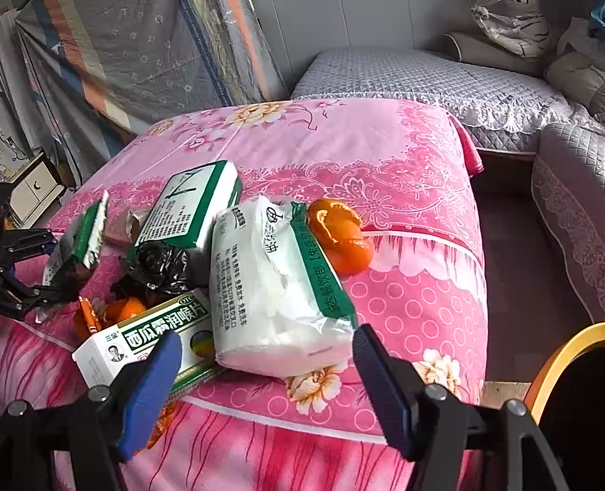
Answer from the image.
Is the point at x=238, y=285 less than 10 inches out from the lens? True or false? true
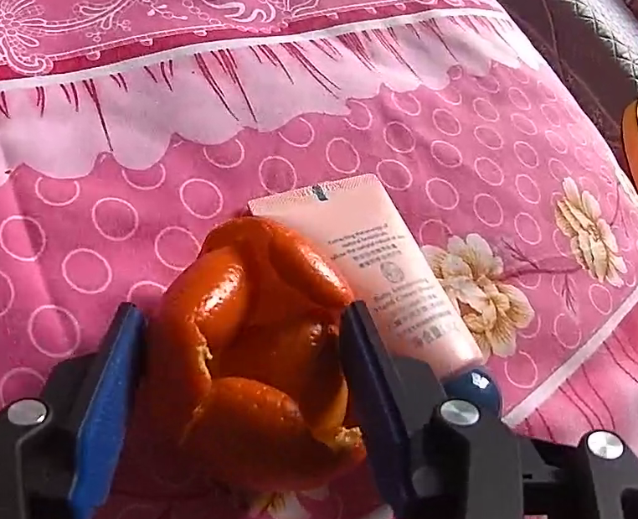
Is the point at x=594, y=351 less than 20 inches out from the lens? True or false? true
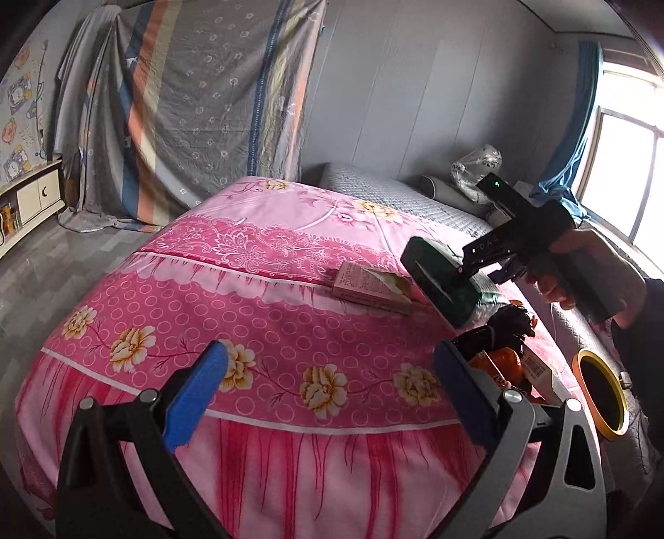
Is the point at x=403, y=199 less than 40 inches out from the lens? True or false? false
